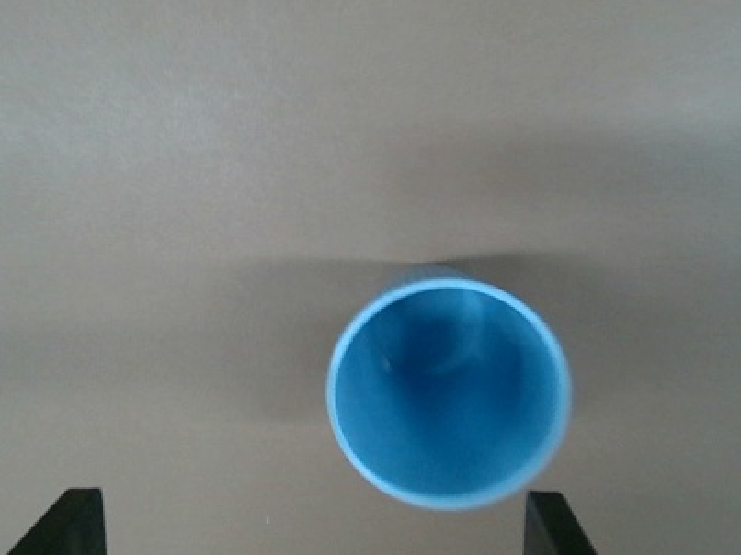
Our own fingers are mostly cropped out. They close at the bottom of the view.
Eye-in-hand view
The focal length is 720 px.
(1) sideways move needed to align with the cup at (449, 375)?
[a] right 0.05 m [b] left 0.05 m
Solution: a
(2) what depth is the cup at (449, 375) at
[a] 0.20 m [b] 0.35 m
Solution: b
